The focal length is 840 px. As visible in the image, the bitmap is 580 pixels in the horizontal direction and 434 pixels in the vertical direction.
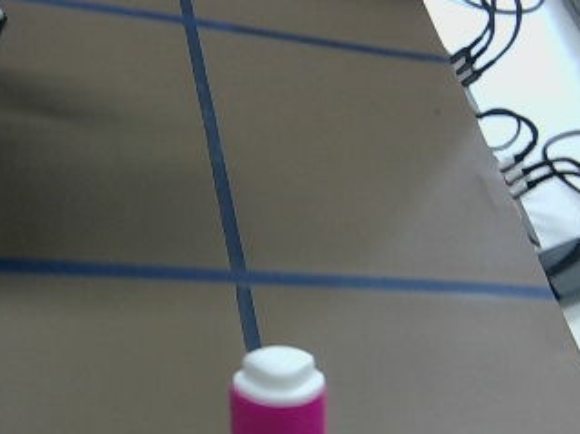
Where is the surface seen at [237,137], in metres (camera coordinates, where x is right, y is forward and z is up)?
(-0.038, 0.602, 0.057)

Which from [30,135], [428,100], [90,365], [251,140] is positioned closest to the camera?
[90,365]

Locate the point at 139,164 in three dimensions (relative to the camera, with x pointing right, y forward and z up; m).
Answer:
(-0.100, 0.552, 0.035)

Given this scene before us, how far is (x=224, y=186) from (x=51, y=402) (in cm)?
19.9

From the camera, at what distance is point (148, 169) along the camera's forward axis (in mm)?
552

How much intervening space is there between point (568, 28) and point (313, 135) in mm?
510

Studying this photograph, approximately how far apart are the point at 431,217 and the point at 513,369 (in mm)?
125

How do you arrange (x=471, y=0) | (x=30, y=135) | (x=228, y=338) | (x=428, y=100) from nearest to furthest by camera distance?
(x=228, y=338) → (x=30, y=135) → (x=428, y=100) → (x=471, y=0)

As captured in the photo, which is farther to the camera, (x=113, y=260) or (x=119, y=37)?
(x=119, y=37)

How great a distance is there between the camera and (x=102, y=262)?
1.619 ft

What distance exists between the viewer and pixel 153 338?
474mm

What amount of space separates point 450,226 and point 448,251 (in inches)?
0.99

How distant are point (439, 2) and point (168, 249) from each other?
52.4cm

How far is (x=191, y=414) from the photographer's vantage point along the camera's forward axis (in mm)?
452

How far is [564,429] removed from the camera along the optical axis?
0.540m

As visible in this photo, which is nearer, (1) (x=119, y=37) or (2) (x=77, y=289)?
(2) (x=77, y=289)

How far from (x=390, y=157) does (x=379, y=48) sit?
12.9cm

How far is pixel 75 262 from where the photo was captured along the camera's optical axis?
0.486m

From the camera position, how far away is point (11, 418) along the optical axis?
1.357 feet

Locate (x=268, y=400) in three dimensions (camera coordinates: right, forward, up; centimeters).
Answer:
(-0.4, 13.4, -2.9)

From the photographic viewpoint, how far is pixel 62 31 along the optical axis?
0.605 m

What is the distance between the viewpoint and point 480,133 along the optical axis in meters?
0.704

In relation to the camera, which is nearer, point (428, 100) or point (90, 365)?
point (90, 365)
